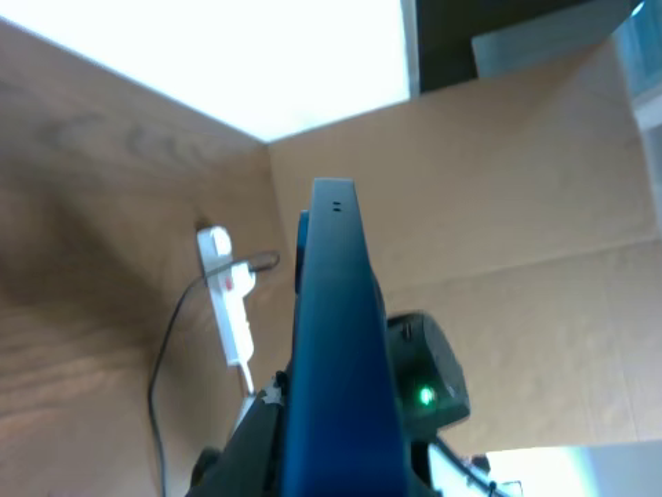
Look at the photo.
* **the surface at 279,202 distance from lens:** 1.086 metres
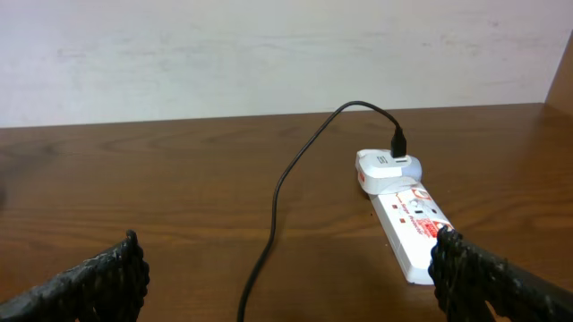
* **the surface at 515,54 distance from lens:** 0.561 metres
